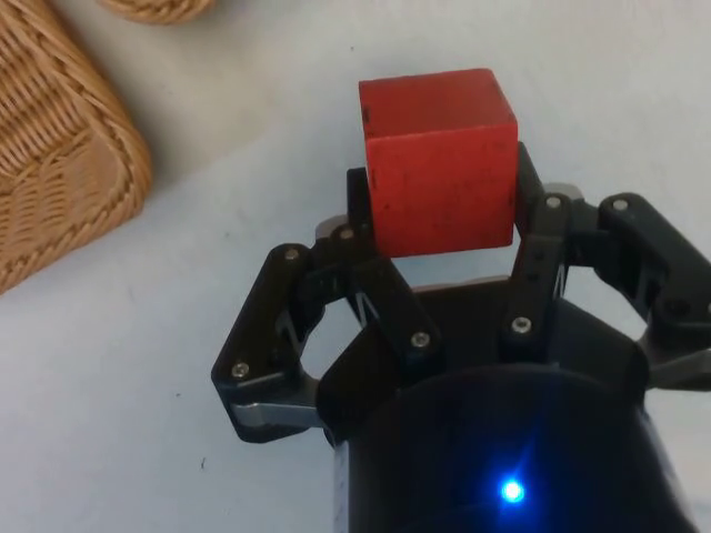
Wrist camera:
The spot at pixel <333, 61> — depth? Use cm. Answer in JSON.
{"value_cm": 34.8}
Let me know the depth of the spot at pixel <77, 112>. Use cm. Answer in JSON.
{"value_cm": 35.1}
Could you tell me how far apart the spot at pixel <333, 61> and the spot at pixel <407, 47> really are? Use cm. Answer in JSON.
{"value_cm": 3.8}
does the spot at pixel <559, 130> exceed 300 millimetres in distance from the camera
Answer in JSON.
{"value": true}
